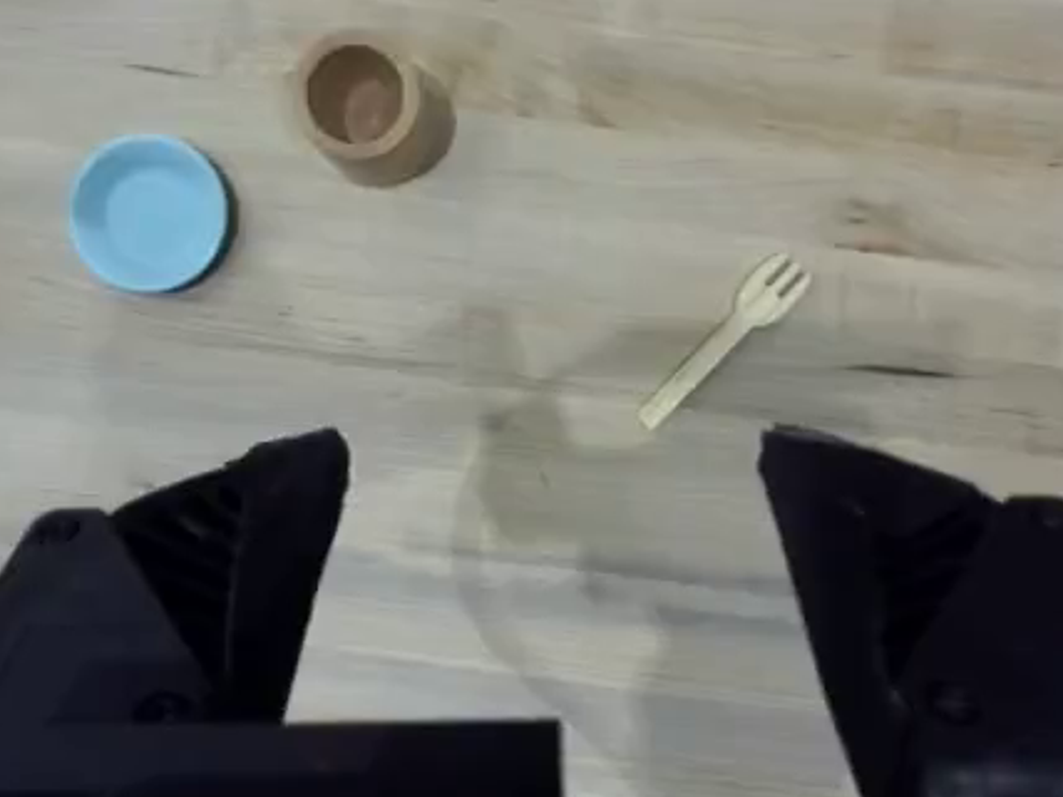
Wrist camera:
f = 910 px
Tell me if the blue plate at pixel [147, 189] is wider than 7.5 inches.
Nope.
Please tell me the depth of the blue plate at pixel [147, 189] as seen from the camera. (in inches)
About 18.0 inches.
